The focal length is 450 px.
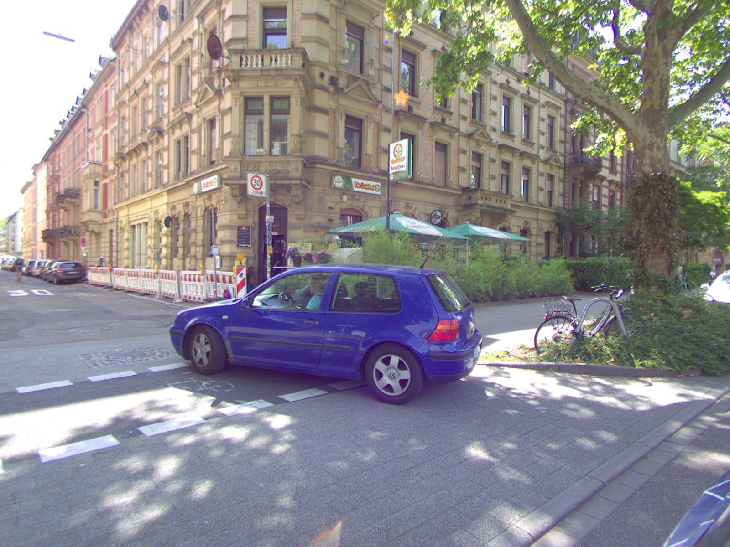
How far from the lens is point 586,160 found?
31454mm

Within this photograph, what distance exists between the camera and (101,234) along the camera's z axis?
35.4 m

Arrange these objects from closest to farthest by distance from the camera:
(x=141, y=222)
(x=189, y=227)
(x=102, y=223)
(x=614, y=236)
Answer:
(x=189, y=227), (x=141, y=222), (x=614, y=236), (x=102, y=223)

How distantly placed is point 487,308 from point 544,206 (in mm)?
17868

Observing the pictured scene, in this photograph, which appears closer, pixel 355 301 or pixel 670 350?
pixel 355 301

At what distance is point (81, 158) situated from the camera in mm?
41886

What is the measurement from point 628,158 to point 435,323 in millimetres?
41997

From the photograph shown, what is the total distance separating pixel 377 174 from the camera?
19429 millimetres

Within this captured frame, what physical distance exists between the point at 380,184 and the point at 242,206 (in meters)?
5.99

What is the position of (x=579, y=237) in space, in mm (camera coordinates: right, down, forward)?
(15479, -2536, 33073)

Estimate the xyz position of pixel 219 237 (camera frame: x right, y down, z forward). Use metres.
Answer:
(-5.99, -1.44, 18.55)

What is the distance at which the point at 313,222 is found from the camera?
1760 centimetres

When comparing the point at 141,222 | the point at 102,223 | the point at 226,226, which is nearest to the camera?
the point at 226,226

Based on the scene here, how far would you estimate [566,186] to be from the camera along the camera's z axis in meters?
31.6

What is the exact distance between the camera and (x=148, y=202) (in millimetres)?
26144

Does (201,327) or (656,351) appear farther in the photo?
(656,351)

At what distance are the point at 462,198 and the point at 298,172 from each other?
10529 mm

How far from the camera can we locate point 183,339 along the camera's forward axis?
5840mm

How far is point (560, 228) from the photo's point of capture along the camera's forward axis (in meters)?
31.3

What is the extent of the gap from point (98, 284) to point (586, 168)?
3276cm

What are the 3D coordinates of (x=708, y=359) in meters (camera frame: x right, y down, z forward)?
(4.88, 1.18, 6.56)

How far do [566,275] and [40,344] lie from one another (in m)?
18.2

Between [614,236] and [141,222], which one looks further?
[614,236]
